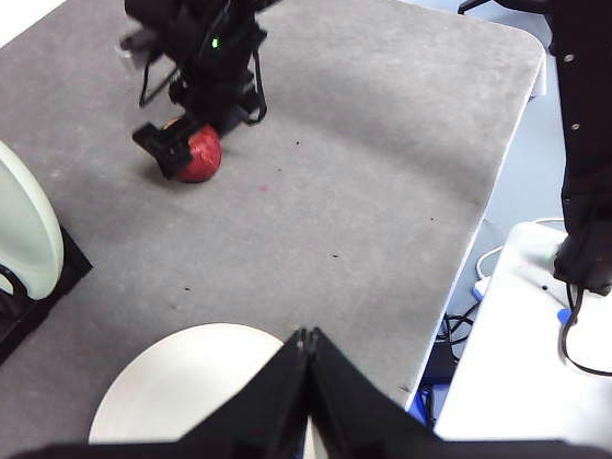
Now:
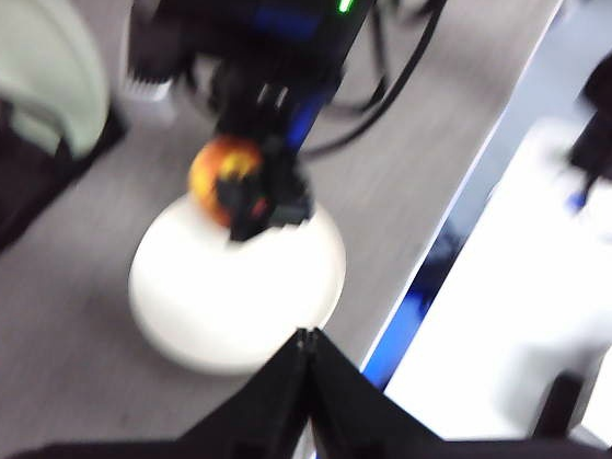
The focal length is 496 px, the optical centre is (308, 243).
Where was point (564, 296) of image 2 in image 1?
[564, 431]
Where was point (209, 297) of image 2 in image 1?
hidden
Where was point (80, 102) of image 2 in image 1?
[36, 248]
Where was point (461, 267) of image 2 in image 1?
[450, 403]
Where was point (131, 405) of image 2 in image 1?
out of view
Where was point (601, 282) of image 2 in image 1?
[602, 411]
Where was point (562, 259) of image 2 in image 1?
[557, 386]
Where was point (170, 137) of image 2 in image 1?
[135, 269]
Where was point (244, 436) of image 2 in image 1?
on the gripper
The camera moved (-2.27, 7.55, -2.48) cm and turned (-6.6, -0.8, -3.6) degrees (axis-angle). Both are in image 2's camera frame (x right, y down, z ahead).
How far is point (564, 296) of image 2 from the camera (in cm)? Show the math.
Same point in image 1: (564, 431)
Lens distortion: small
With the camera's turn undone = (564, 431) rotated by (6.6, 0.8, 3.6) degrees = (553, 384)
Shift in y = 384 - 296 = 88 px
Pixels from centre = 384 - 243 = 141 px
Depth = (focal length · move down - pixels from centre · move ahead) / shift = (496 · 7.55 - 141 · (-2.48)) / 88 = (3744.8 - (-349.68)) / 88 = 4094.48 / 88 = 46.5 cm
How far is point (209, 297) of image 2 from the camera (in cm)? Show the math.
Same point in image 1: hidden, so can't triangulate
Estimated depth ≈ 47.5 cm
